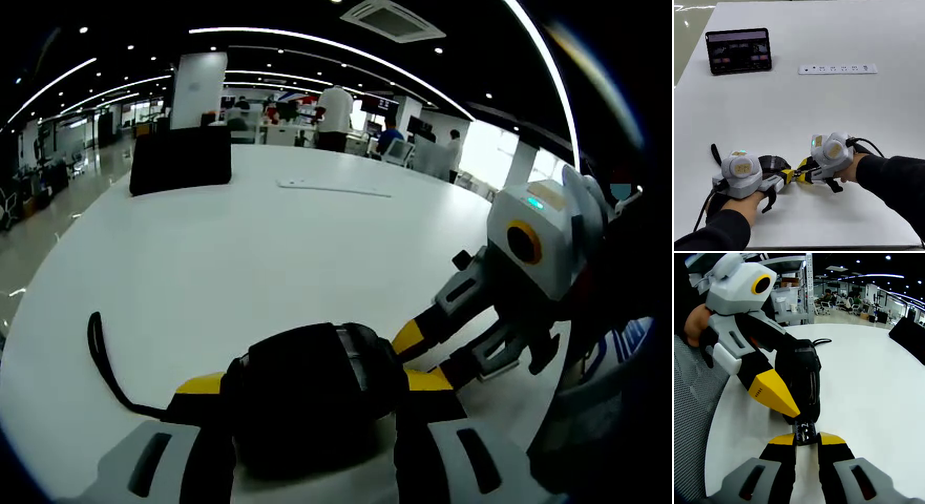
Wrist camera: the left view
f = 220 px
<question>Find the distance between the tape measure @ <316, 415> and the camera. (in meters)</question>
<answer>0.06</answer>
<question>depth of the spot at pixel <314, 84>
(in meters)</question>
<answer>5.06</answer>
<question>How far do you reckon the spot at pixel <371, 195> is from the tape measure @ <316, 415>? (in meters)</question>
<answer>0.53</answer>
<question>What distance is the spot at pixel <146, 330> from the camera at? (in meters)</question>
<answer>0.14</answer>
